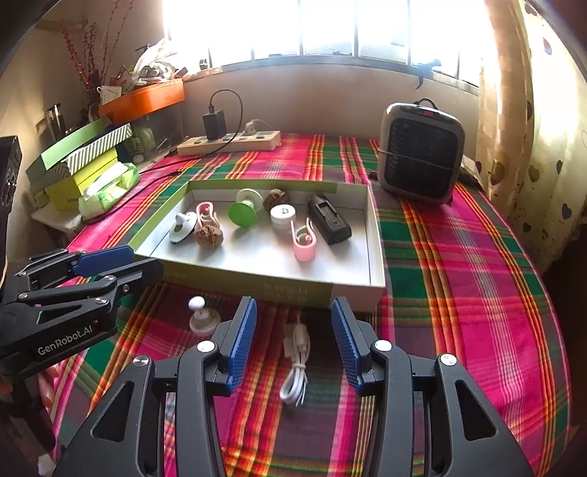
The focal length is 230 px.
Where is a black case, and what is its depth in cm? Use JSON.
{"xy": [328, 220], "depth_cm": 22.4}
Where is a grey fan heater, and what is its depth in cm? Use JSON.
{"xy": [422, 154], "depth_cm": 23.7}
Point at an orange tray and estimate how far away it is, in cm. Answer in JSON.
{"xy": [143, 97], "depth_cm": 38.4}
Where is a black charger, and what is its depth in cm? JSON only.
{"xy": [214, 124], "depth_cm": 44.5}
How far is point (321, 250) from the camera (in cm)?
22.1
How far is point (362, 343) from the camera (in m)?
0.078
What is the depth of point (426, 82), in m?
0.375
